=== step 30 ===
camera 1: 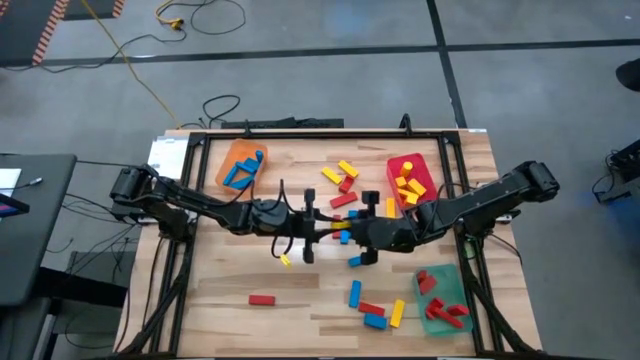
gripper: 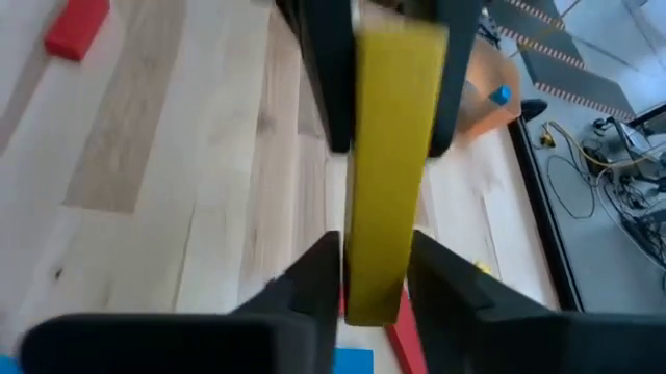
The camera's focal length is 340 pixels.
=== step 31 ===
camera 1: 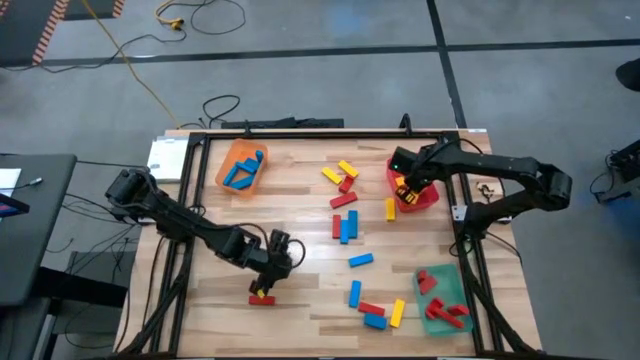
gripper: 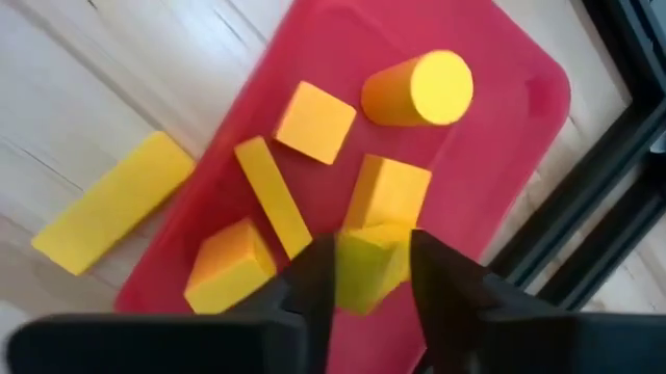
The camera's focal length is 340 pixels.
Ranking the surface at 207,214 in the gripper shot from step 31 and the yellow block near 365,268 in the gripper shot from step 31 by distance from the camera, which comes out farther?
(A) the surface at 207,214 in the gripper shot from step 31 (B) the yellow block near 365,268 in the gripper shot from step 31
(A)
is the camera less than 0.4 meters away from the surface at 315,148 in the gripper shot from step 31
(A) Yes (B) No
(A)
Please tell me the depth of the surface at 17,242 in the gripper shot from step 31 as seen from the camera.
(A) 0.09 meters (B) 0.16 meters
(B)
